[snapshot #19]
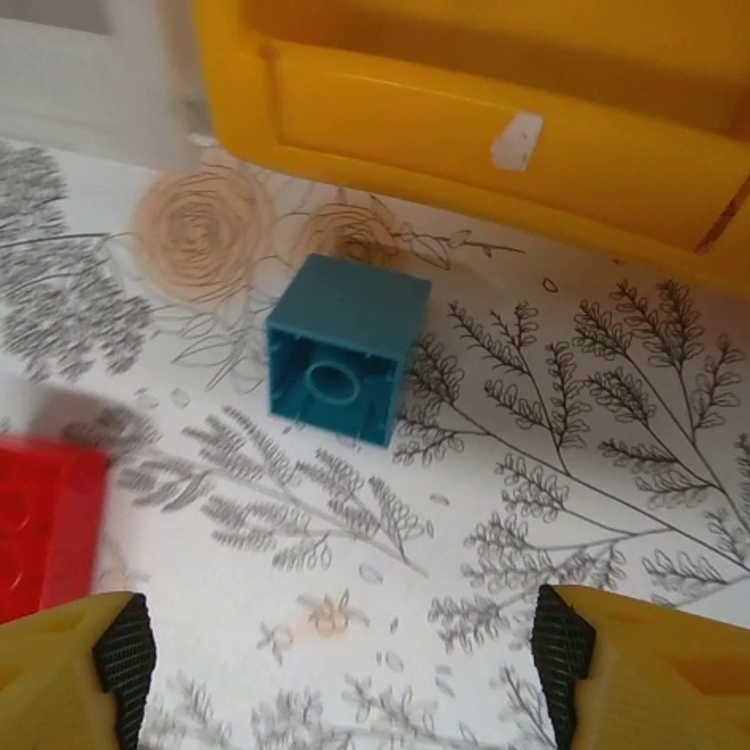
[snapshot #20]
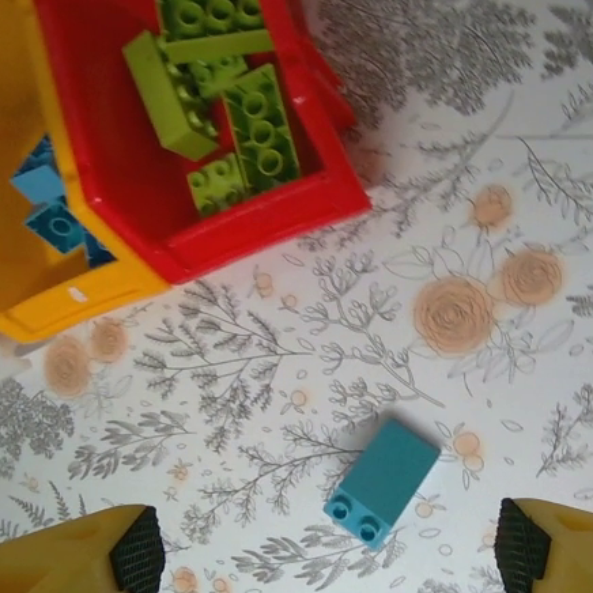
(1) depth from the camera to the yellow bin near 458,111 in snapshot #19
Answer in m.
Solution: 0.116
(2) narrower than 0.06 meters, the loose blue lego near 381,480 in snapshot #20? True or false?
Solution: True.
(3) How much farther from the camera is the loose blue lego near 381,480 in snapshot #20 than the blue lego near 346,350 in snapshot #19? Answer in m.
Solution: 0.114
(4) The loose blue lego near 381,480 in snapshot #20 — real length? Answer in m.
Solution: 0.060
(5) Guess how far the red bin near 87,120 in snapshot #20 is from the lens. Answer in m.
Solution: 0.254
